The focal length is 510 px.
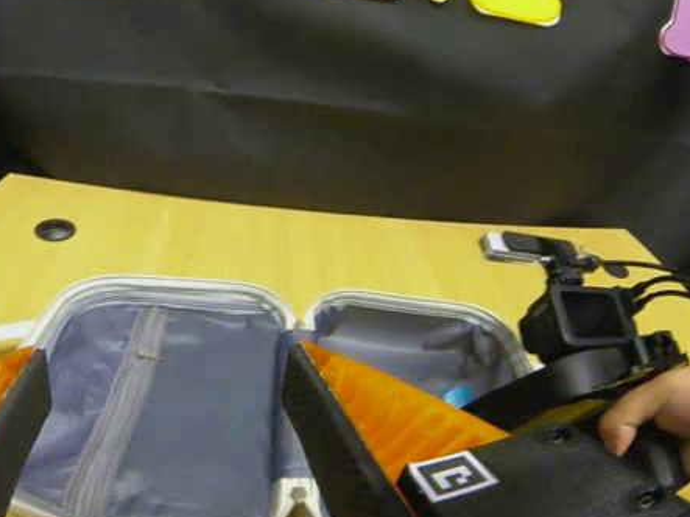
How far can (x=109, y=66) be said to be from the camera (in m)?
0.504

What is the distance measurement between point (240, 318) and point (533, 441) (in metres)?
0.336

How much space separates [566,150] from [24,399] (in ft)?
2.517

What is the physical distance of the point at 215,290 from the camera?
407mm

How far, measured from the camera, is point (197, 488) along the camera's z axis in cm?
26.7

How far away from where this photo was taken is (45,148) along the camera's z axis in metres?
0.554

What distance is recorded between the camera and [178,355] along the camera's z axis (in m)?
0.358

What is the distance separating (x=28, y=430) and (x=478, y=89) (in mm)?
635

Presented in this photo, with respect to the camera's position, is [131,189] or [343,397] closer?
[343,397]

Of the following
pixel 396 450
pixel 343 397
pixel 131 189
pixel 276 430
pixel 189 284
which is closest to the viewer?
pixel 396 450

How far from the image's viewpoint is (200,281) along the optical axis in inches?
15.87

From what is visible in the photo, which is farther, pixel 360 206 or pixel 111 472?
pixel 360 206

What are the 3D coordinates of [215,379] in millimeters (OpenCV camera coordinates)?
(-88, 104, 351)

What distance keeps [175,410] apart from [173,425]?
0.050 feet

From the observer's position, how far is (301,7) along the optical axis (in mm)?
507

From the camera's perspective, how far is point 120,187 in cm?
61.6

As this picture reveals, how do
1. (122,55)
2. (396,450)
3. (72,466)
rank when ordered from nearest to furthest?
(396,450), (72,466), (122,55)

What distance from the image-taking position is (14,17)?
43.0cm

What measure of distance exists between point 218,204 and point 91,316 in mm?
329

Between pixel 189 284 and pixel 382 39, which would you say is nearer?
pixel 189 284

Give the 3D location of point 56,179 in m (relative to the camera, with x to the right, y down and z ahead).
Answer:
(-0.395, -0.113, 0.589)

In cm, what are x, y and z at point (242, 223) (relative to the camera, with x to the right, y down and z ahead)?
(-13.3, -5.1, 62.9)

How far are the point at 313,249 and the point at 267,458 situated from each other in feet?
1.164
